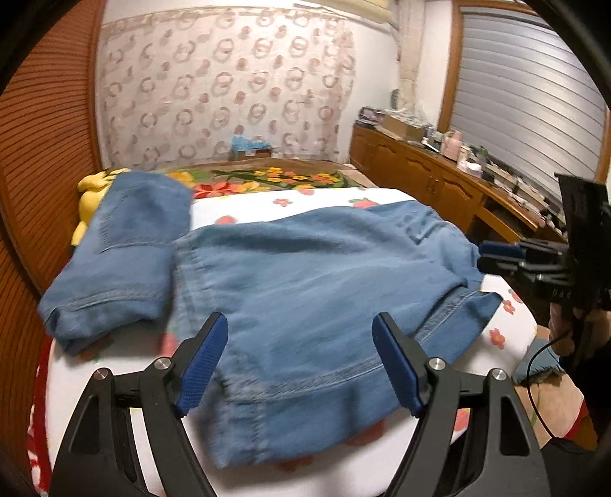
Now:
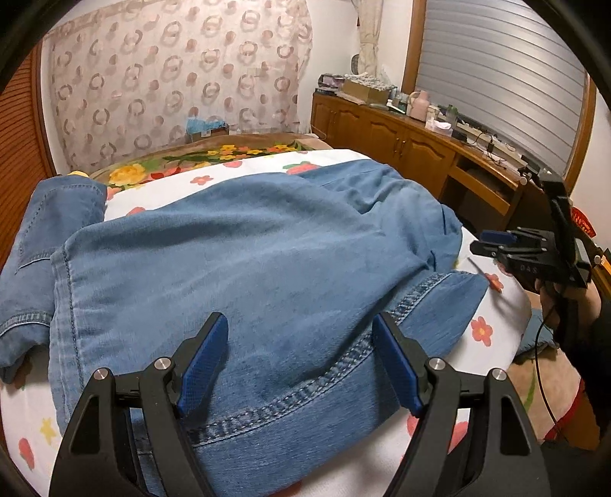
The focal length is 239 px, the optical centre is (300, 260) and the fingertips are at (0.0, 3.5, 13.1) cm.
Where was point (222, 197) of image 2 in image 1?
[319, 221]
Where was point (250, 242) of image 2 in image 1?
[345, 258]
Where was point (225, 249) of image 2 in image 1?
[327, 261]
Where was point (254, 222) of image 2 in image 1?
[346, 244]
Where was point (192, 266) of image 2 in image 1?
[303, 271]
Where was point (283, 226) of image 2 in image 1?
[365, 250]
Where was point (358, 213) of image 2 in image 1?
[414, 245]
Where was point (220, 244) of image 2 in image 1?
[327, 257]
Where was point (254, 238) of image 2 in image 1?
[347, 256]
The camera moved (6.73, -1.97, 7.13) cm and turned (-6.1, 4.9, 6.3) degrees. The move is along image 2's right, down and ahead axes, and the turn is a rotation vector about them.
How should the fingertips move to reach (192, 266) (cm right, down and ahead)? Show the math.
Match in image 1: (303, 271)
Lens distortion: too large to triangulate
Depth by eye ≈ 16.3 cm
Right of the camera ≈ -7.9 cm
Down from the camera ≈ 0.5 cm
Offset = (right, down, depth) − fingertips = (-7.9, 0.5, 16.3) − (0.0, 3.5, 13.1) = (-7.9, -3.0, 3.2) cm
Is that point where the fingertips would close? no
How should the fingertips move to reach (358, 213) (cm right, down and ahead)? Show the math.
Match in image 1: (414, 245)
Lens distortion: too large to triangulate
Depth by eye ≈ 22.5 cm
Right of the camera ≈ 5.6 cm
Down from the camera ≈ -4.6 cm
Offset = (right, down, depth) − fingertips = (5.6, -4.6, 22.5) − (0.0, 3.5, 13.1) = (5.6, -8.1, 9.4) cm
Is that point where the fingertips would close? no
